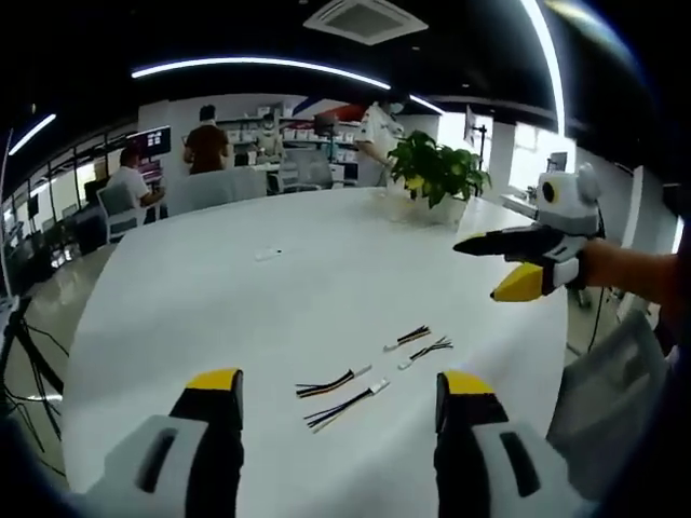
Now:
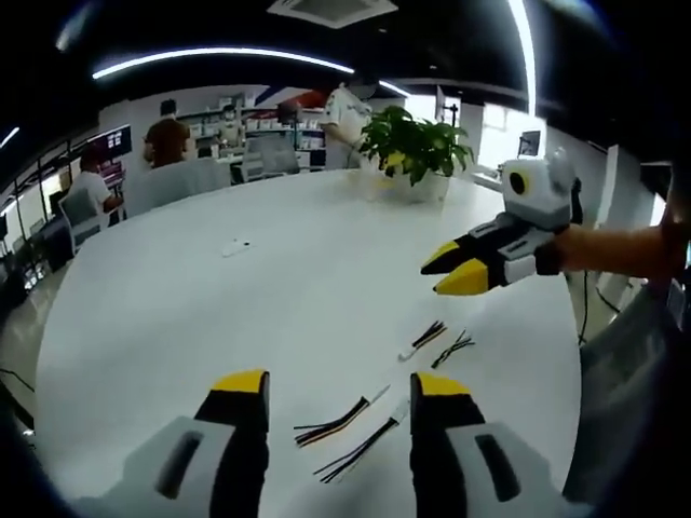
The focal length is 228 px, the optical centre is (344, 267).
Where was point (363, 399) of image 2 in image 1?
[350, 372]
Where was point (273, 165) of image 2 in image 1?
[307, 177]
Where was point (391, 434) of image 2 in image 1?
[367, 400]
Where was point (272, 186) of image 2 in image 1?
[305, 199]
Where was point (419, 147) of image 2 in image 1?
[440, 172]
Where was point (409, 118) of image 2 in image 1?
[432, 143]
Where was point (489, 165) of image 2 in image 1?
[519, 186]
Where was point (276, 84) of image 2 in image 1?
[314, 95]
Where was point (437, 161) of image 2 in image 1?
[456, 185]
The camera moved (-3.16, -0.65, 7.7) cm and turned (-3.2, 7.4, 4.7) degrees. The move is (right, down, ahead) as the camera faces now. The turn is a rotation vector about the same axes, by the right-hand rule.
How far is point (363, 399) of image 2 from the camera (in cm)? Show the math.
Same point in image 1: (350, 372)
Lens distortion: too large to triangulate
Depth by eye ≈ 17.2 cm
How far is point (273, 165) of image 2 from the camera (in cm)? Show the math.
Same point in image 1: (307, 177)
Lens distortion: too large to triangulate
Depth by eye ≈ 233.0 cm
